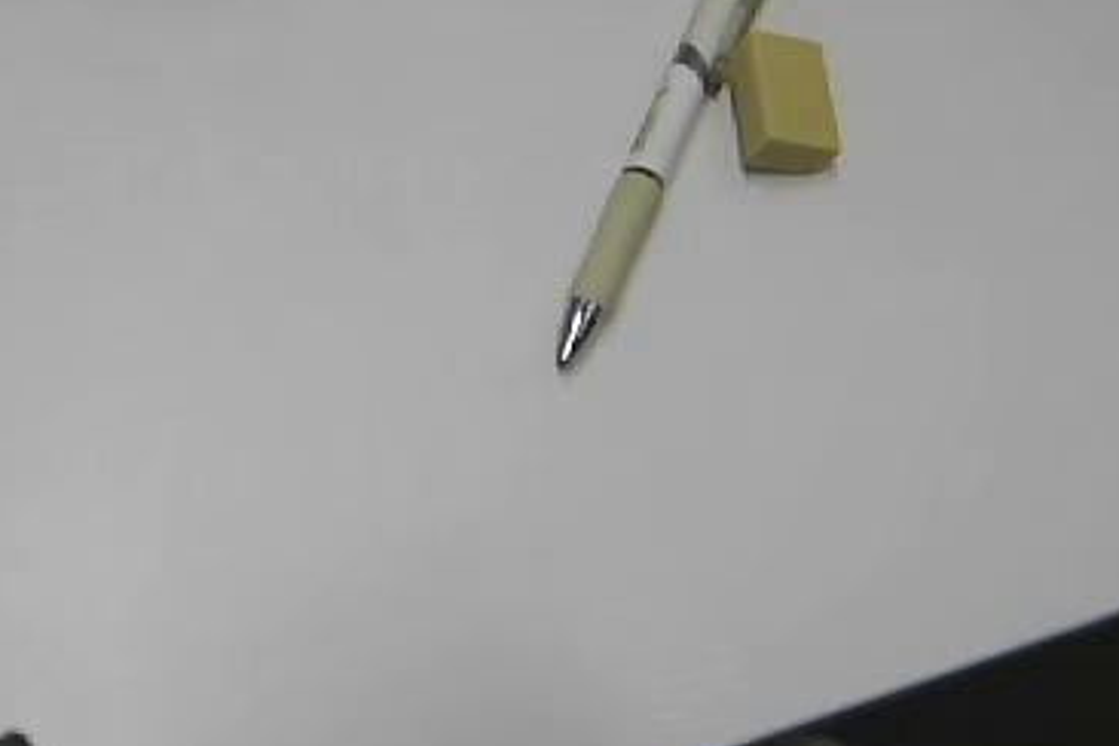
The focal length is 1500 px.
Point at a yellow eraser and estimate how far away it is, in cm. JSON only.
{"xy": [781, 99], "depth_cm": 36.7}
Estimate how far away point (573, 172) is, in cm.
37.4
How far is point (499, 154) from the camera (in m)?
0.376
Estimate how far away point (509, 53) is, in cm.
38.8
